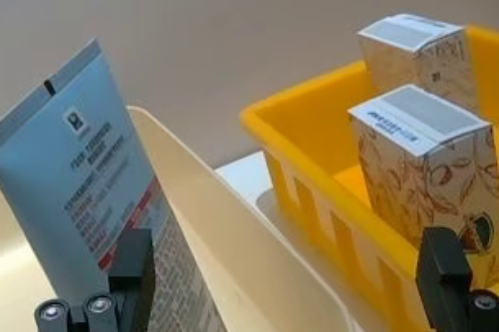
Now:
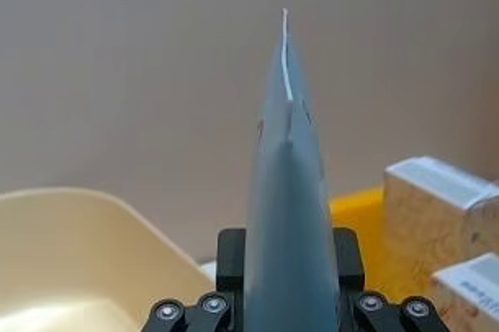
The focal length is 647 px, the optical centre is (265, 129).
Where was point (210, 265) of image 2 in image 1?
[254, 155]
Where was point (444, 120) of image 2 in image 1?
out of view
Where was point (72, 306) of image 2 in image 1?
hidden
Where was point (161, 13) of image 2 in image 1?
out of view
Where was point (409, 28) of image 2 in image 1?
out of view
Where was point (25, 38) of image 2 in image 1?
out of view
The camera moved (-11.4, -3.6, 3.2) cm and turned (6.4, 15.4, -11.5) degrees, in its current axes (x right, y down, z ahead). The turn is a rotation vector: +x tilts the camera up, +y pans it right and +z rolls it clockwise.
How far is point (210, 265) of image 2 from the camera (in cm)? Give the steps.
In image 1: (254, 155)
Lens distortion: small
Without the rotation = (254, 155) rotated by (-6.4, -15.4, 11.5) degrees = (62, 210)
Parallax in x = 62 - 210 = -148 px
Pixels from centre = 62 - 265 = -203 px
Depth = (focal length * move right - pixels from centre * move ahead) / parallax = (647 * (-11.4) - (-203) * 3.2) / (-148) = (-7375.8 - (-649.6)) / (-148) = -6726.2 / (-148) = 45.4 cm
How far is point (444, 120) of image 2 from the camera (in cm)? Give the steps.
In image 1: out of view, so can't triangulate
Estimated depth ≈ 56.4 cm
